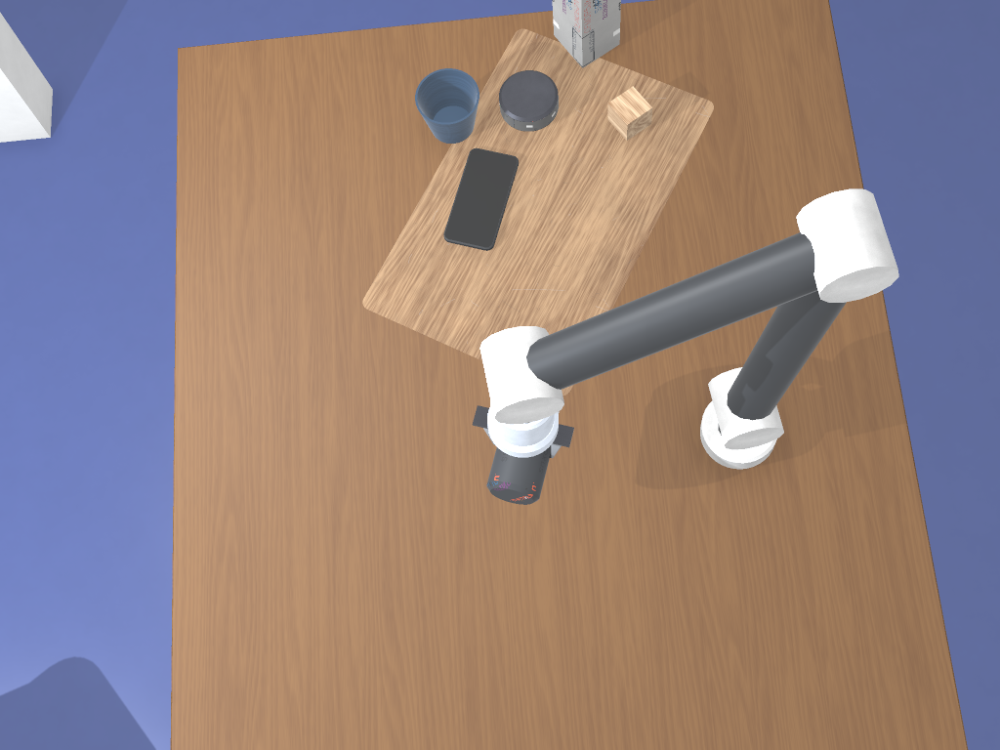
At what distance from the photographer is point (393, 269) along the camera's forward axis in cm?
193.0

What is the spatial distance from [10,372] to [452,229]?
3.893ft

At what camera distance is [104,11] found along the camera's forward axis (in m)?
2.978

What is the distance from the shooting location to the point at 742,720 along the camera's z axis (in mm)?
1689

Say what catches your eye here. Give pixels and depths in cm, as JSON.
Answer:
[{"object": "cube", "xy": [629, 113], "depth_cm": 194.0}, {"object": "cup", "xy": [448, 104], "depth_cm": 200.6}]

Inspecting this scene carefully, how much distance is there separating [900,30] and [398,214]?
1.386m

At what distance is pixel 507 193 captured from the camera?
1.950 metres

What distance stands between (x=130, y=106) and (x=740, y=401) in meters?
1.737

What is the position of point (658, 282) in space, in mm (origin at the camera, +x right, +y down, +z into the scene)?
(217, -126, 1897)

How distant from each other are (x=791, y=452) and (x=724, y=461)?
94 millimetres

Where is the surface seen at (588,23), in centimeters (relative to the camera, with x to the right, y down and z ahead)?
(12.3, -48.9, 192.8)

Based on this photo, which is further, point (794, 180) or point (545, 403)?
point (794, 180)

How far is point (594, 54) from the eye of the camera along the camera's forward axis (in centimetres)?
200.8

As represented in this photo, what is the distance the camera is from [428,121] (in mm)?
1930

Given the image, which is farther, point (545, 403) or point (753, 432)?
point (753, 432)

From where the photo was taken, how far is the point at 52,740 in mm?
2446

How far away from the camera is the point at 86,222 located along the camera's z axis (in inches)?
110.32

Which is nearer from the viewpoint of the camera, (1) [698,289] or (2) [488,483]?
(1) [698,289]
